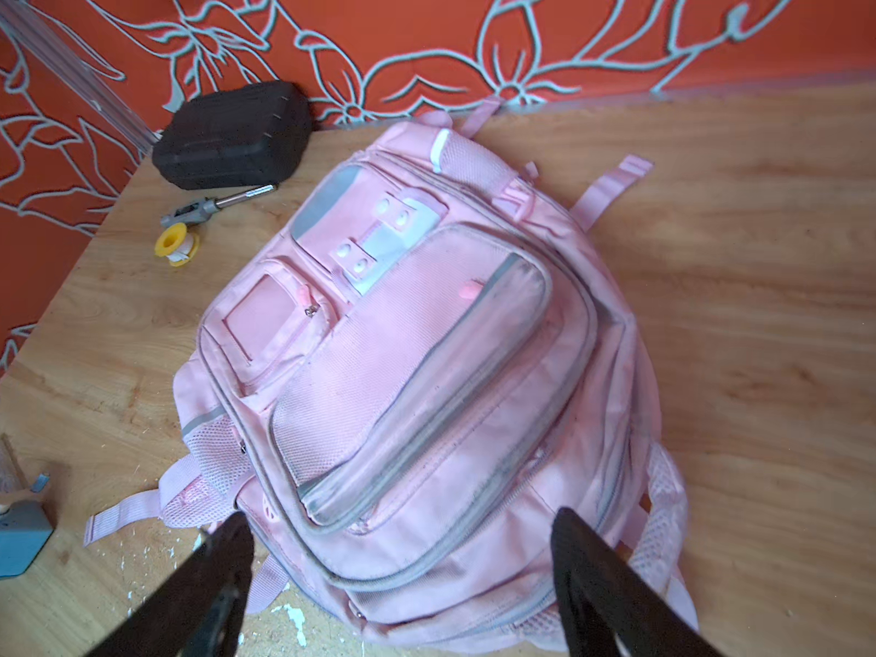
Q1. Would the hand remain short of the bag at (415, 386) following a 9.6 inches forward move along its axis?
A1. No

Q2. Looking at the gripper, is the bag at (415, 386) off to its left or its right?
A2. right

